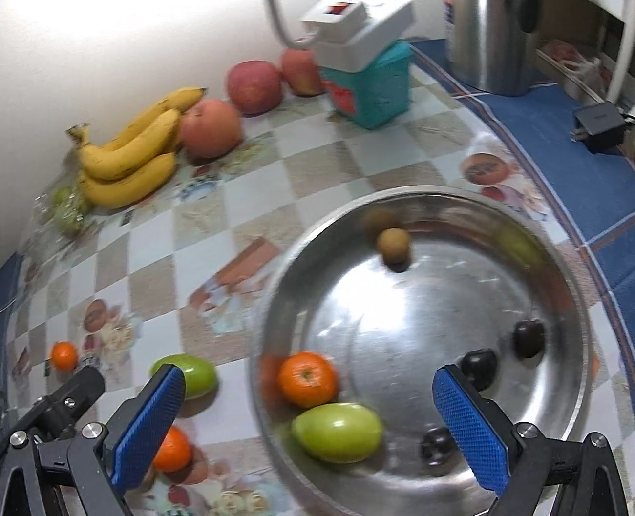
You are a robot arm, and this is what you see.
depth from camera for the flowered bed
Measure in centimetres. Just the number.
Not visible.
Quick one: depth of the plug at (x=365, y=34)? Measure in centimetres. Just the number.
18.8
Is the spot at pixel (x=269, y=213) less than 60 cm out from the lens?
Yes.
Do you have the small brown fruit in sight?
Yes.
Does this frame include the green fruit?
Yes.
